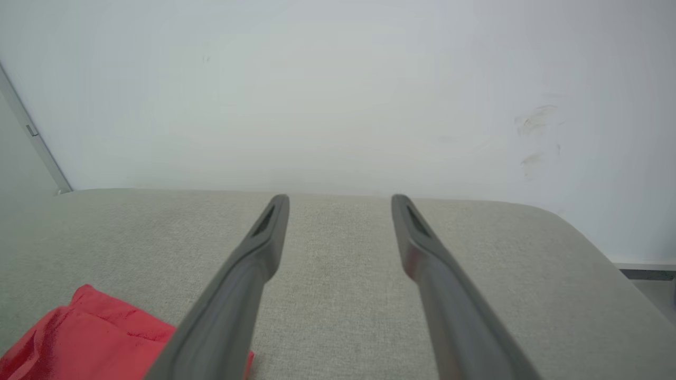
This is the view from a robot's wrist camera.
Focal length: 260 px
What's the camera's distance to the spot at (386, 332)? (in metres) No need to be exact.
Looks like 0.25 metres.
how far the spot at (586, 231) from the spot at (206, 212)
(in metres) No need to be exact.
About 0.91 metres apart.
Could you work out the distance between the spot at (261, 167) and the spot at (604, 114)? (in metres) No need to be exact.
I get 0.80 metres.
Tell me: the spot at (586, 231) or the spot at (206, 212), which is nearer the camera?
The spot at (206, 212) is in front.
